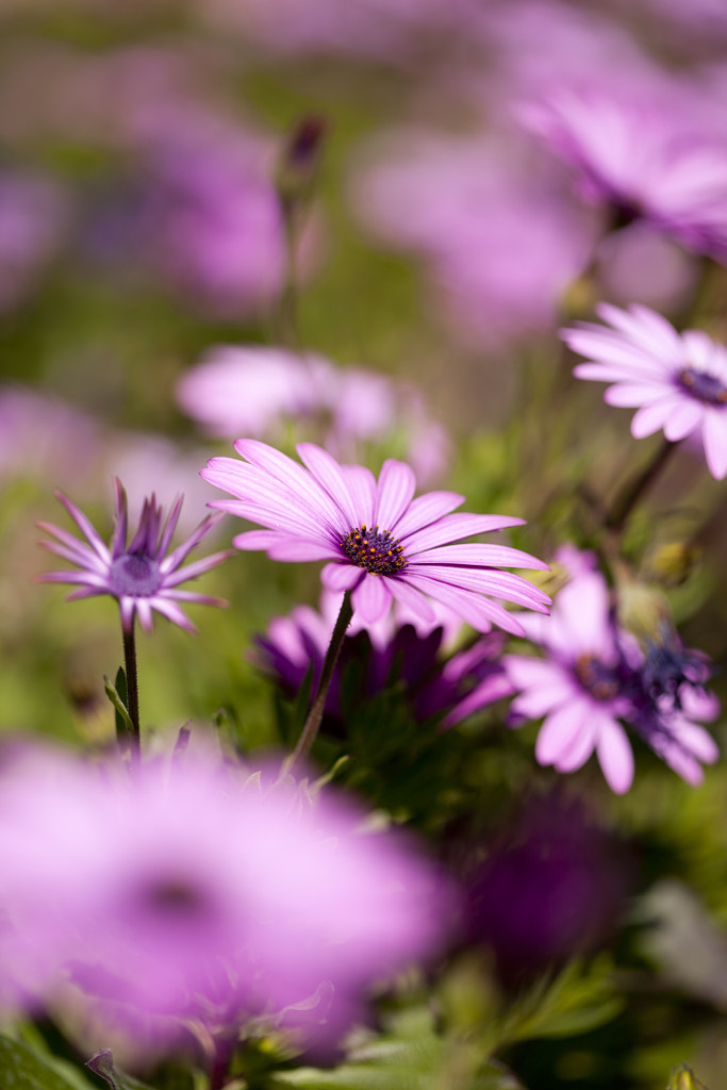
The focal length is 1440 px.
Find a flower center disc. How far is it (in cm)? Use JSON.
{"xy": [374, 550], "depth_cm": 23.0}
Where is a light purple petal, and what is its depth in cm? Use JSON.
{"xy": [615, 755], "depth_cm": 25.9}
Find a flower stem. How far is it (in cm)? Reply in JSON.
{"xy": [321, 687], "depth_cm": 22.5}
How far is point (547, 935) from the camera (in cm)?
29.7
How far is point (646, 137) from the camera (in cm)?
33.2
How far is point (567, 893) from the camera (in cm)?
29.7
